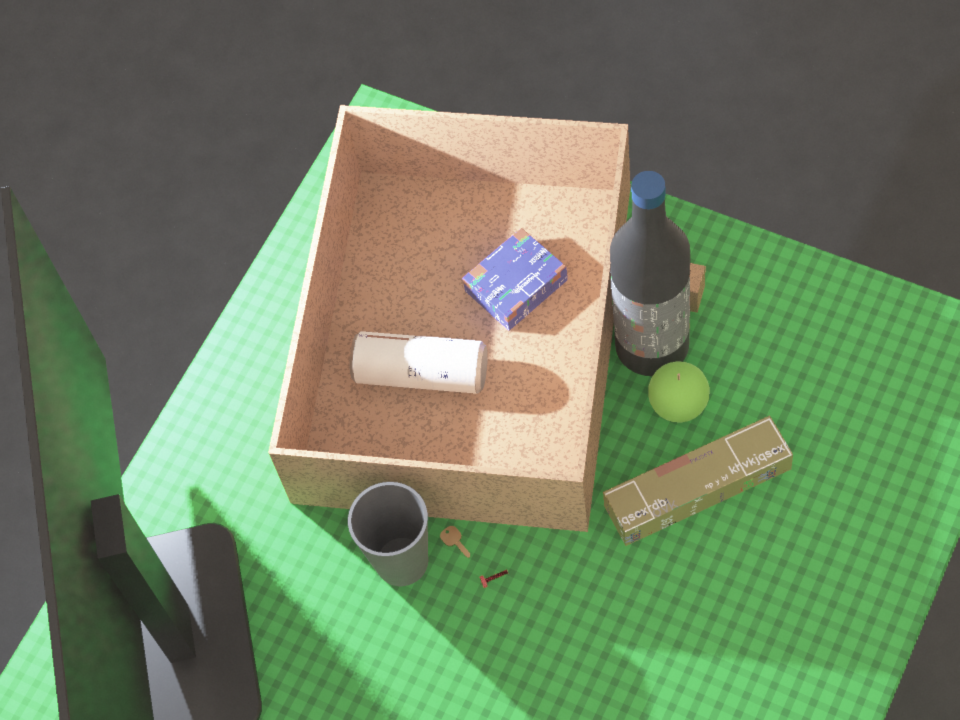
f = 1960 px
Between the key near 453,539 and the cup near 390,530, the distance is 0.06 m.
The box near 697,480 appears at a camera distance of 1.90 m.
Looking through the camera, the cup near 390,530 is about 1.92 m away.
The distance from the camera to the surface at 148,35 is 3.33 m.
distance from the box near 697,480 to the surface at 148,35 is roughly 1.75 m
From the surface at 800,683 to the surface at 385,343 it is 0.53 m.
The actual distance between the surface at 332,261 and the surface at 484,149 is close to 0.20 m.
